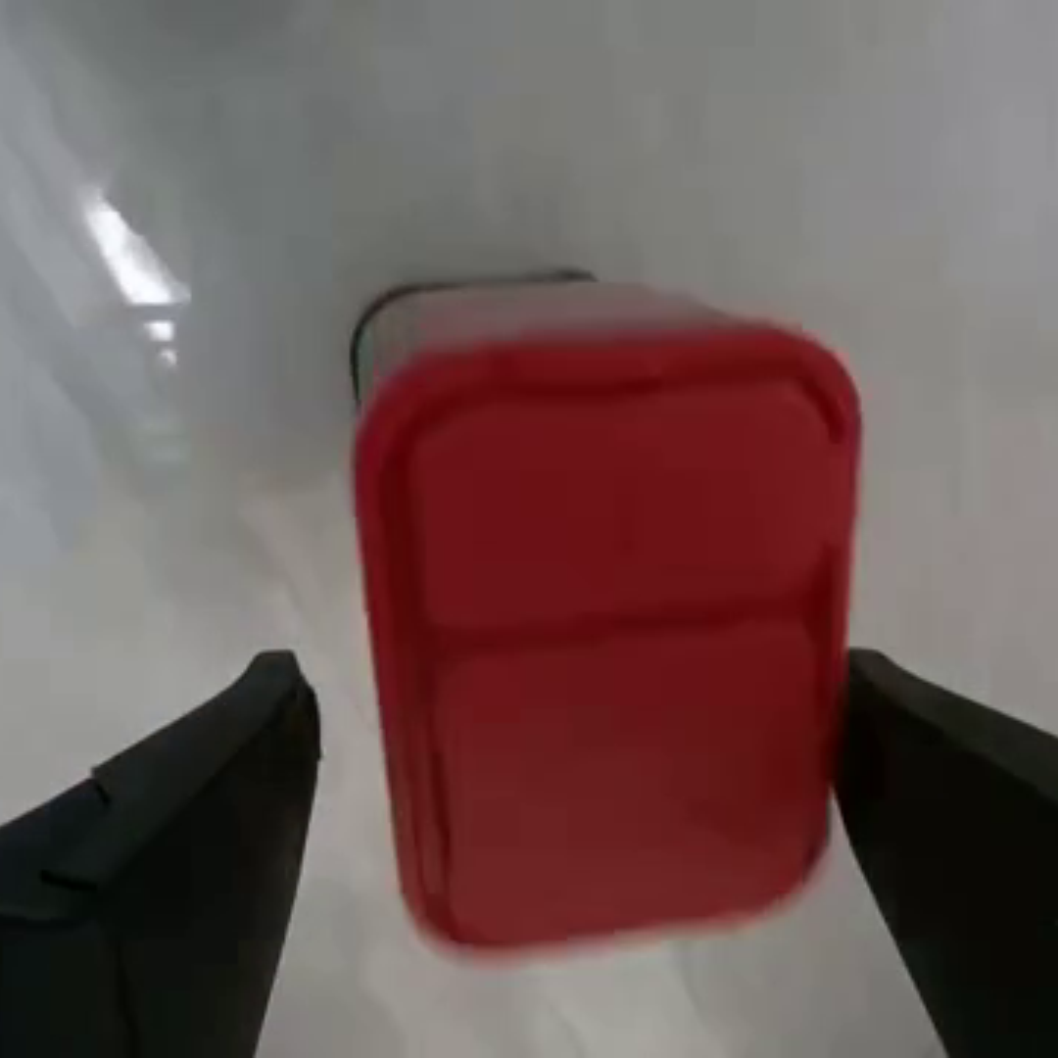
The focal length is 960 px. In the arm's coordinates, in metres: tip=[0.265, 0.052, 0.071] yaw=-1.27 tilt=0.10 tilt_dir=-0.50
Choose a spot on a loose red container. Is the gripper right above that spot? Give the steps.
Loose red container: at (606, 636)
Going straight down, the gripper lands at: (571, 707)
Error right in the image ~ 0.000 m
Error up in the image ~ 0.017 m
Image right, in the arm's axes = (cos(yaw), sin(yaw)) = (cos(-1.27), sin(-1.27)) = (0.296, -0.955)
Image up, in the arm's axes = (-sin(yaw), cos(yaw)) = (0.955, 0.296)
Move = error right * image right + error up * image up = 0.000 * (0.296, -0.955) + 0.017 * (0.955, 0.296) = (0.016, 0.005) m
Goal = tip + move = (0.265, 0.052) + (0.016, 0.005) = (0.281, 0.057) m
Distance to move = sqrt(0.016**2 + 0.005**2) = 0.017 m
Lined up (within 0.02 m)? 0.017 < 0.02, so yes
